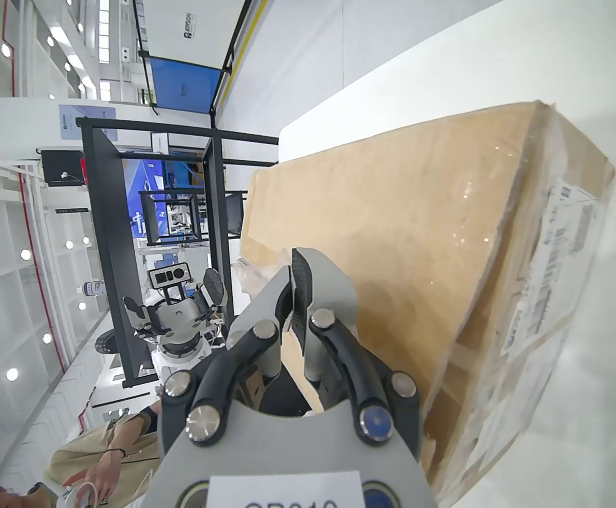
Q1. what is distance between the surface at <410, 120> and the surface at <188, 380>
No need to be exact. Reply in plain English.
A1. The surface at <410, 120> and the surface at <188, 380> are 13in apart.

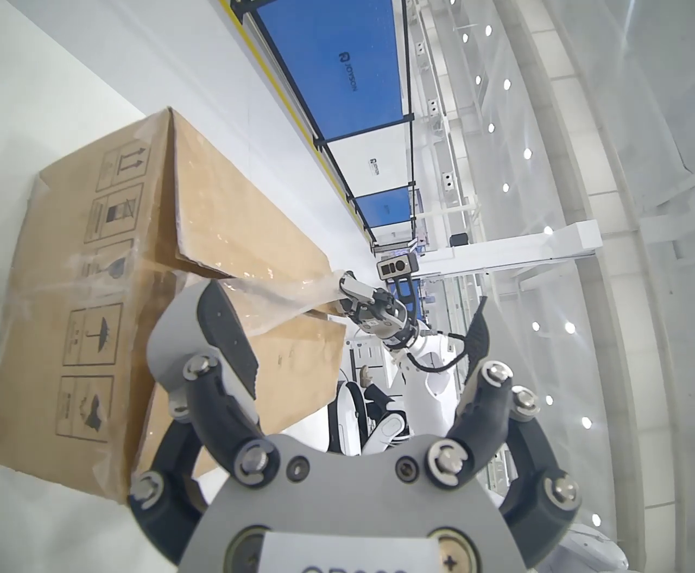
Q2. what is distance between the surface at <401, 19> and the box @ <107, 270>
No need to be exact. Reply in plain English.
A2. The surface at <401, 19> and the box @ <107, 270> are 103in apart.

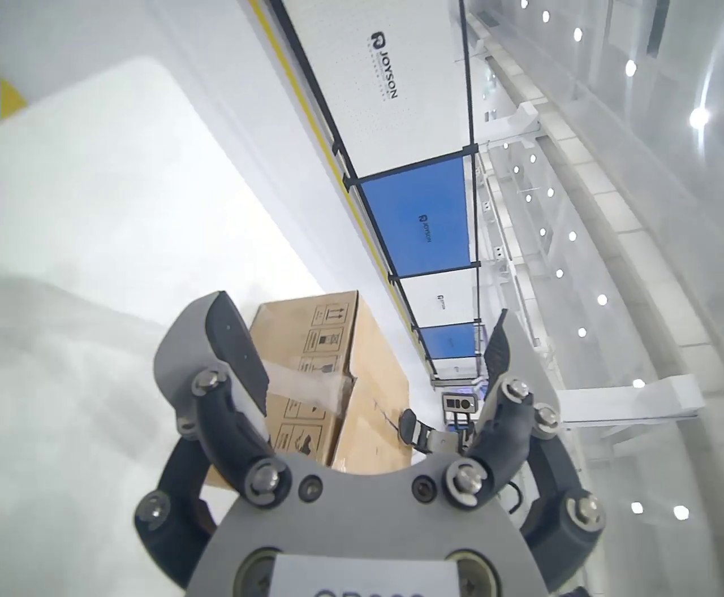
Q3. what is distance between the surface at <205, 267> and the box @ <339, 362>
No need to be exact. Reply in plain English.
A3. The surface at <205, 267> and the box @ <339, 362> are 8in apart.

